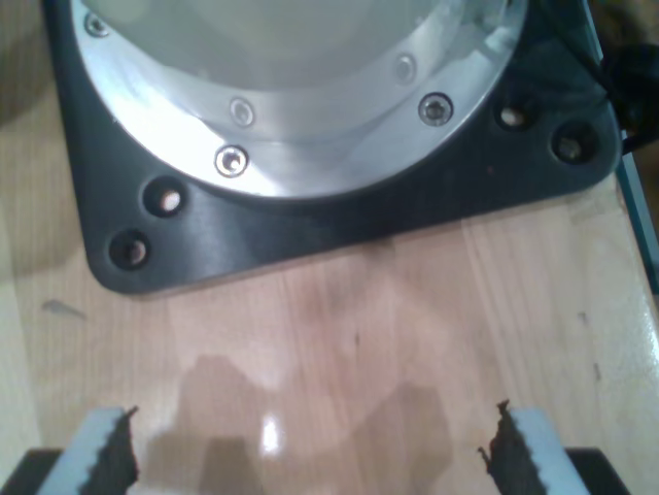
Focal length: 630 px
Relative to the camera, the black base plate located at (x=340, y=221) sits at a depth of 6.6 inches.
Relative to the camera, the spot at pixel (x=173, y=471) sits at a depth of 6.7 inches.
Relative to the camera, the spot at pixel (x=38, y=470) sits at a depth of 4.3 inches.
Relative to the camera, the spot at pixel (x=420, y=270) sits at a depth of 6.6 inches.
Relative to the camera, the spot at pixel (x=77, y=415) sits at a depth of 6.8 inches.
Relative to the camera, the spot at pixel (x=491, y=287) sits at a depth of 6.6 inches.
